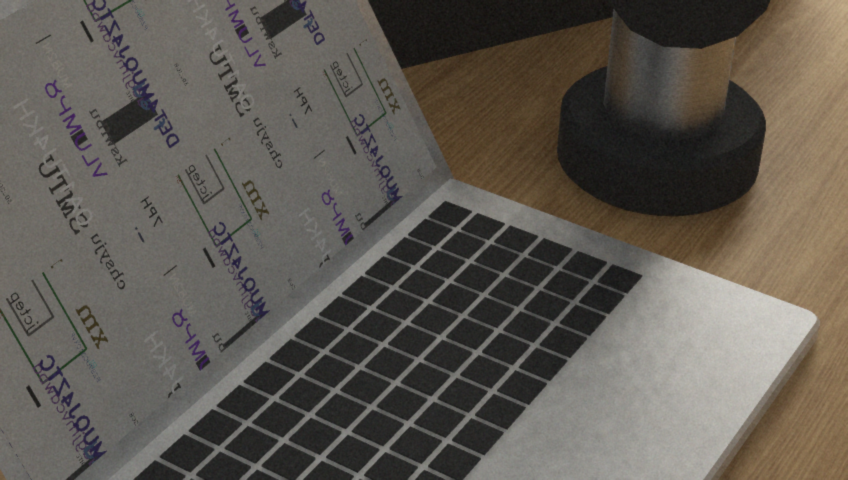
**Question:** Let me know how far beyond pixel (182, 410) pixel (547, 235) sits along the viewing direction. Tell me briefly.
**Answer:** My estimate is 11.3 cm.

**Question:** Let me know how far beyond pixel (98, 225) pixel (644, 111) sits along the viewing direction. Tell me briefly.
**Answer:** My estimate is 15.8 cm.

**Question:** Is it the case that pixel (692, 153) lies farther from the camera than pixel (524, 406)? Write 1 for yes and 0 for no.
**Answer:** 1

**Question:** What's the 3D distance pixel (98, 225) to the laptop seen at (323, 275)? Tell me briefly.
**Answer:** I get 12.9 cm.

